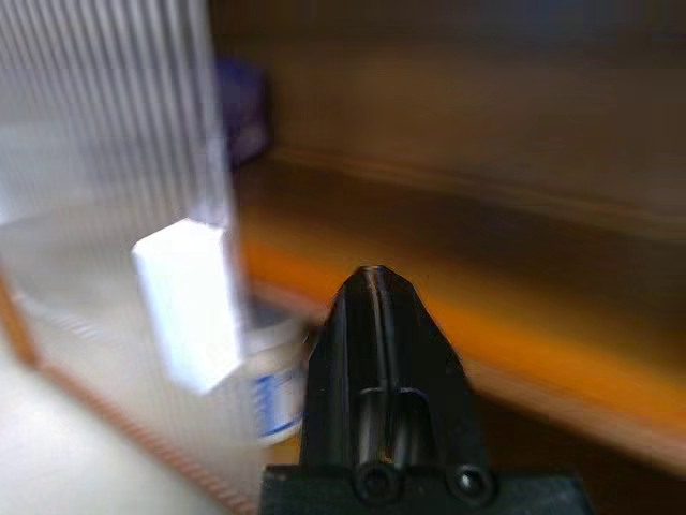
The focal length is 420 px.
[request] How much distance separates the camera from pixel column 358, row 333?
[reply] Estimated at 80 millimeters.
[request] How much distance separates the camera from pixel column 423, row 335?
[reply] Estimated at 79 millimeters.
[request] How much distance separates the camera from pixel column 438, row 338?
[reply] Estimated at 79 millimeters.
